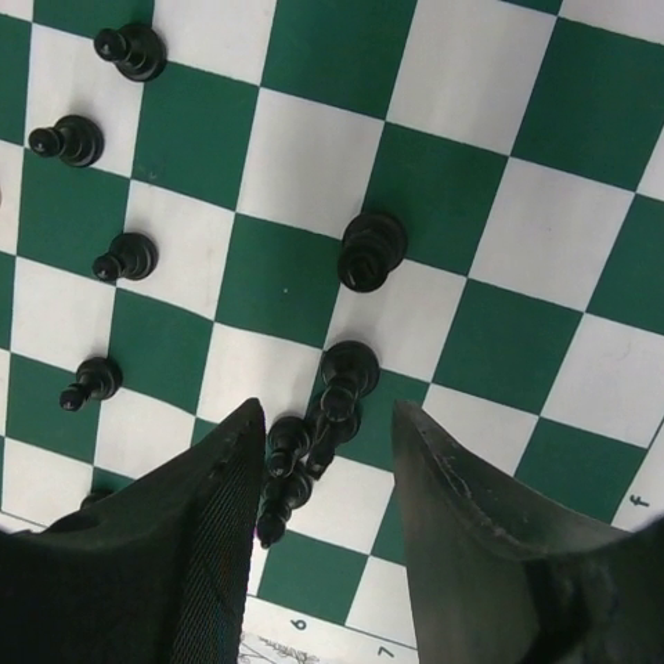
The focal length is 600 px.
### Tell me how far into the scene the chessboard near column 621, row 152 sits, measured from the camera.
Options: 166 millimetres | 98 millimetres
166 millimetres

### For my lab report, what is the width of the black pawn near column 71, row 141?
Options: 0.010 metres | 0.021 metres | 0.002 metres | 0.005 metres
0.021 metres

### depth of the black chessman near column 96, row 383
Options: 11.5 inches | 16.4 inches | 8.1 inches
8.1 inches

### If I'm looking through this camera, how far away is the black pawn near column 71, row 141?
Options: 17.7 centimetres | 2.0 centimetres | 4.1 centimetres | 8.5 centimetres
17.7 centimetres

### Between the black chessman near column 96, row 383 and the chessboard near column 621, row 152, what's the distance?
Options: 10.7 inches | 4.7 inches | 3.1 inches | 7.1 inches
7.1 inches

